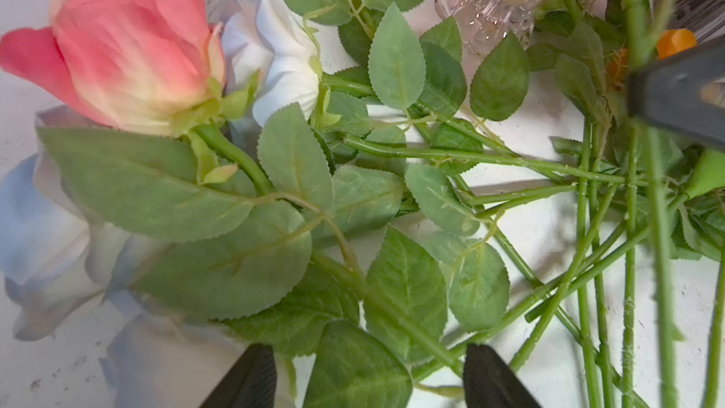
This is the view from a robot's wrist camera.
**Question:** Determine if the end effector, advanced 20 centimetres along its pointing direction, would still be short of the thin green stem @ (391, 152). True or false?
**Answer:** false

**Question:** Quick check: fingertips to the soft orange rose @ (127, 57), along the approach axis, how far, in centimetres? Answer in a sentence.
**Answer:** Only counting the approach direction, the soft orange rose @ (127, 57) is forward of the fingertip plane by 4.6 centimetres.

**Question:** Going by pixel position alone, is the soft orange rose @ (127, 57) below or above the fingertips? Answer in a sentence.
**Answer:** In the picture, the soft orange rose @ (127, 57) is above the fingertips.

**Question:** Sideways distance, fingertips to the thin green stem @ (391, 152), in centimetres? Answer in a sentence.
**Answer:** The lateral offset of the thin green stem @ (391, 152) from the gripper fingertips is 1.5 centimetres right.

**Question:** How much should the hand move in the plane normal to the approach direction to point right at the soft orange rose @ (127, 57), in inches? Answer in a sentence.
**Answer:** The sideways and vertical offset from the gripper's axis to the soft orange rose @ (127, 57) is 2.8 inches left and 2.5 inches up.

